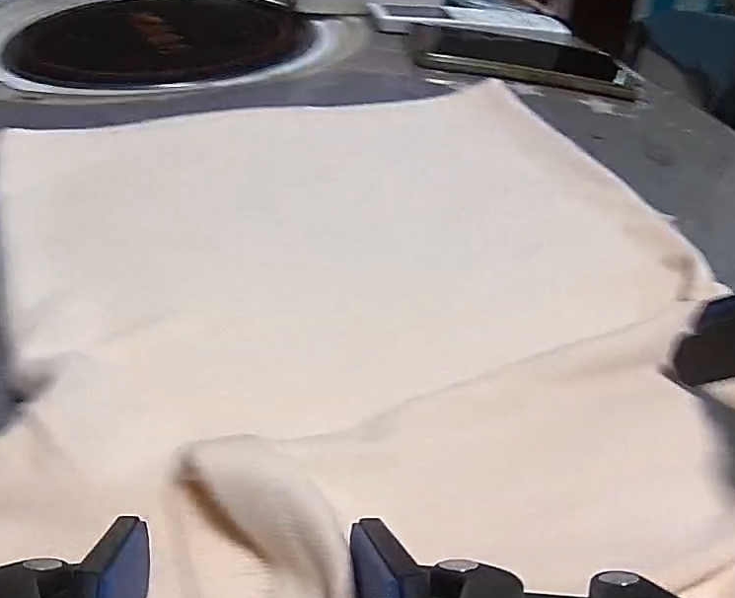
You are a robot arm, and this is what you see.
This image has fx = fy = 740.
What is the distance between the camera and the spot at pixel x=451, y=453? 19.9cm, roughly.
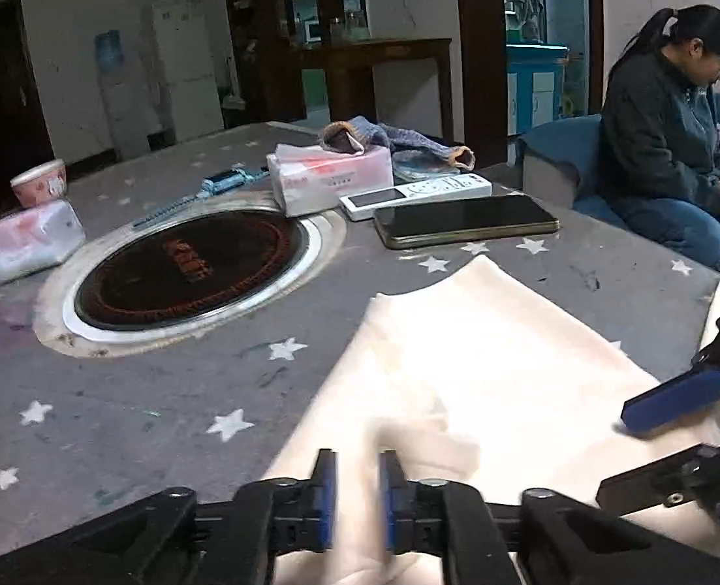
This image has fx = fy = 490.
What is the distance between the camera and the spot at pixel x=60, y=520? 19.3cm, roughly.
